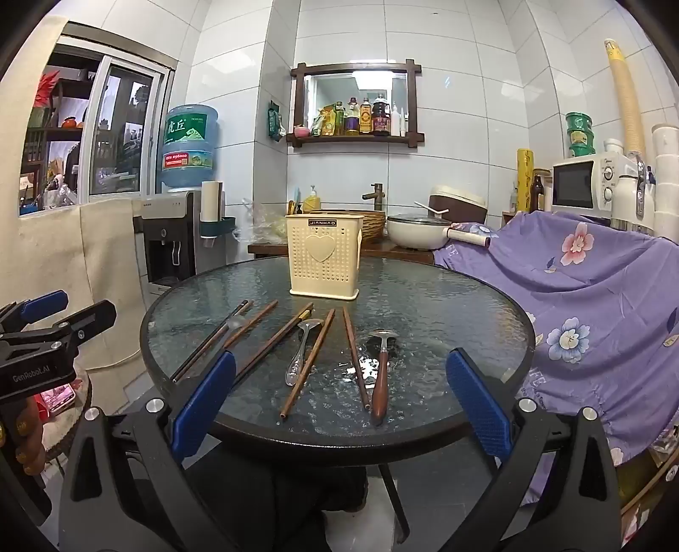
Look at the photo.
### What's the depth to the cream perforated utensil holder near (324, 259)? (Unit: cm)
48.3 cm

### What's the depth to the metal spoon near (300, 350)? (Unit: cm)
30.9 cm

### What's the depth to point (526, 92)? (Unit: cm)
99.5 cm

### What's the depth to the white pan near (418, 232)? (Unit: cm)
97.8 cm

